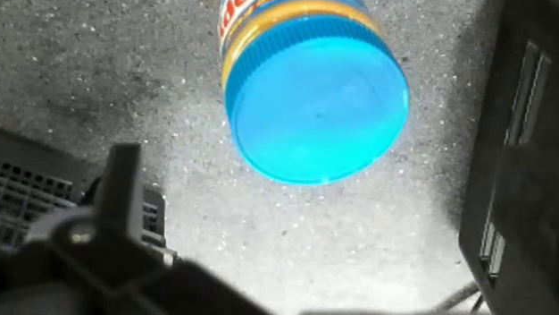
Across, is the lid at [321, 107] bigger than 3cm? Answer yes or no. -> Yes
